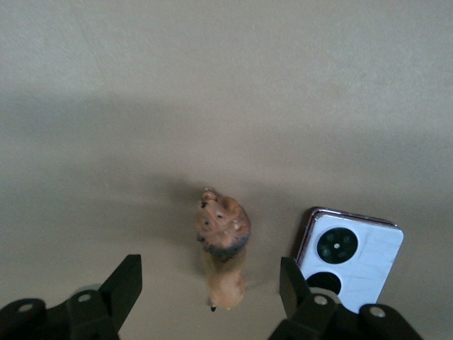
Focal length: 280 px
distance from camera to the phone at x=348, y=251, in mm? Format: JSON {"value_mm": 210}
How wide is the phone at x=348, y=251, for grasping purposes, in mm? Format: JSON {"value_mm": 74}
